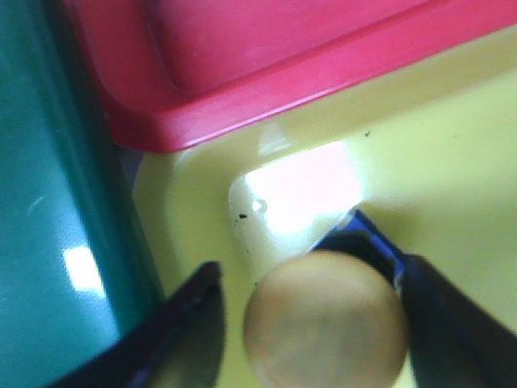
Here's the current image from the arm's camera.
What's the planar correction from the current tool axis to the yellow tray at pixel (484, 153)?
6.0cm right, 1.2cm up.
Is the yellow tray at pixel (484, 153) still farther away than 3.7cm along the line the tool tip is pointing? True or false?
True.
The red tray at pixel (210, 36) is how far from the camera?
19.6cm.
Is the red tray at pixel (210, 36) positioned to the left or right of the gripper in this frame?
Left.
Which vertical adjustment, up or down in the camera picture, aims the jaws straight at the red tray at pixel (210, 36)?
Up.
